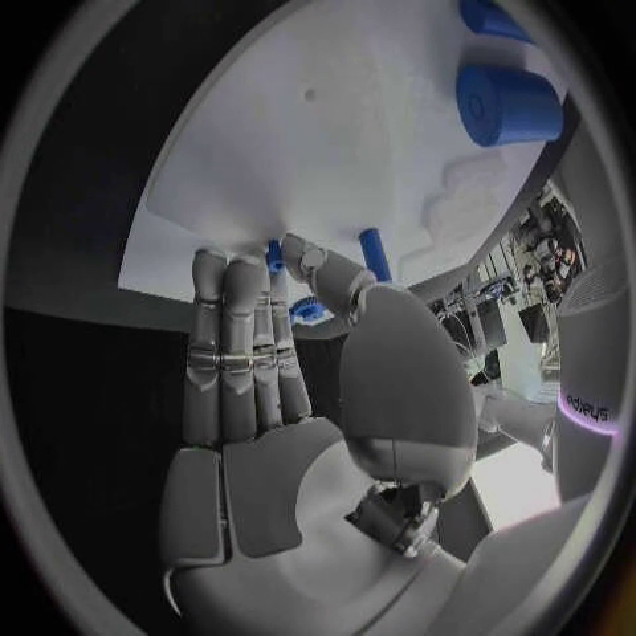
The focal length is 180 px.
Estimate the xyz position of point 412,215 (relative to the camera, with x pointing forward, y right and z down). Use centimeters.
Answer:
(13.1, 8.6, -7.1)

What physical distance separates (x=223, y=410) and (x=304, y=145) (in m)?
0.109

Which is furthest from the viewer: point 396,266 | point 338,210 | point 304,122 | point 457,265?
point 457,265

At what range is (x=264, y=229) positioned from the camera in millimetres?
107

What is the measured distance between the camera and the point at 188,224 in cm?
8.2

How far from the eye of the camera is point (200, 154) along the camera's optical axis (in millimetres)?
53

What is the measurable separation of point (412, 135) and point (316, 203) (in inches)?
2.57

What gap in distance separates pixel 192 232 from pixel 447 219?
0.221 meters

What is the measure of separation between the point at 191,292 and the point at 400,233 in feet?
0.716

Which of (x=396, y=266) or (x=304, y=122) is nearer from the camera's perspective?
(x=304, y=122)

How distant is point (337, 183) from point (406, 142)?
0.147ft

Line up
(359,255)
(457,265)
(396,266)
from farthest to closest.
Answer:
1. (457,265)
2. (396,266)
3. (359,255)

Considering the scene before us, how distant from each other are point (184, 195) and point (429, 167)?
14.6 centimetres

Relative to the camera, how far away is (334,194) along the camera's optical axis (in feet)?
0.310

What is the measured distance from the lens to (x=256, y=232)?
0.350 feet

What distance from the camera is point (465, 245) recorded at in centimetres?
20.4

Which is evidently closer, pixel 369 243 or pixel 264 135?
pixel 264 135

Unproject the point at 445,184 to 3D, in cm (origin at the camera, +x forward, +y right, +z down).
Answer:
(10.0, 10.2, -8.2)

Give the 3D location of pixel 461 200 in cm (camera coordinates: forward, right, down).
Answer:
(11.5, 13.5, -8.5)

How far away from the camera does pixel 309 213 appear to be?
0.104m

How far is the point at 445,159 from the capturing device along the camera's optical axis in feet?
0.266

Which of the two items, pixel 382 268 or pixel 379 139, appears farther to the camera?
pixel 382 268

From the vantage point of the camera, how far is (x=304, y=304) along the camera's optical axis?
0.870 feet
